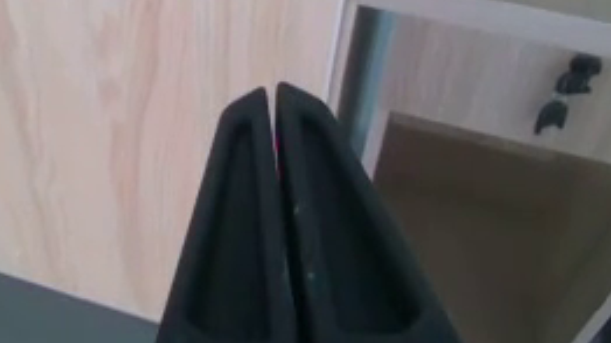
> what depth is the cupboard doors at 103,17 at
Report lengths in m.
Around 0.610 meters.
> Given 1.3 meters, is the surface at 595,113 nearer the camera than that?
yes
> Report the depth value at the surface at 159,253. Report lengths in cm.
Estimated at 85.3 centimeters.
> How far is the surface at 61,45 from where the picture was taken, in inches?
Somewhere near 25.3 inches.
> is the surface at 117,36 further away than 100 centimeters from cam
no
